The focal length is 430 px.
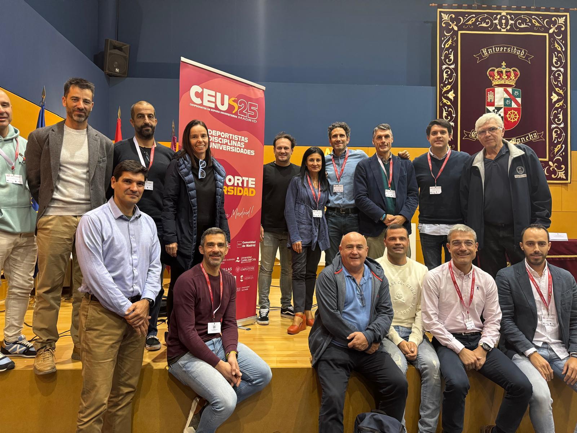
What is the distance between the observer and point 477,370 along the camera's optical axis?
264 centimetres

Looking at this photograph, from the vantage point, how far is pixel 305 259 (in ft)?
11.8

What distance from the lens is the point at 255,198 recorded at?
3785mm

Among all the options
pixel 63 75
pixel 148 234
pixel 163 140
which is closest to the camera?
pixel 148 234

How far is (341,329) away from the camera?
2.56 metres

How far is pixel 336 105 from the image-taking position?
6730mm

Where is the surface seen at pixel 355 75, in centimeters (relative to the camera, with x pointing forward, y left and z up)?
(702, -111, 232)

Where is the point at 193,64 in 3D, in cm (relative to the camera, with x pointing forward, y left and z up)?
(333, 74, 119)

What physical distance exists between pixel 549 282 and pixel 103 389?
108 inches

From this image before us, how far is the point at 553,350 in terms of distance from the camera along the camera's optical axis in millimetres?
2709

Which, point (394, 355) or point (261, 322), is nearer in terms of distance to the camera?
point (394, 355)

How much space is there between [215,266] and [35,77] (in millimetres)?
3736

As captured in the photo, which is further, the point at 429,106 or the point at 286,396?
the point at 429,106

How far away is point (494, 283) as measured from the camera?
8.93ft

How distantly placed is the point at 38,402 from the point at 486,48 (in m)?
7.24

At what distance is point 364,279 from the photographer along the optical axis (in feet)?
8.89

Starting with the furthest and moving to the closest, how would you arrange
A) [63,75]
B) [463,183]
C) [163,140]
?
[163,140] → [63,75] → [463,183]

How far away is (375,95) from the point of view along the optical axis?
6758mm

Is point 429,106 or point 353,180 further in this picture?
point 429,106

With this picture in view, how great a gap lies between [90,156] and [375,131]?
2191 millimetres

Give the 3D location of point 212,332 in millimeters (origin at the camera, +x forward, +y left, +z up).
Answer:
(2486, 444, -677)

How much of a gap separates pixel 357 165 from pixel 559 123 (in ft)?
16.0

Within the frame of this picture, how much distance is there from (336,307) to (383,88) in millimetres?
5027
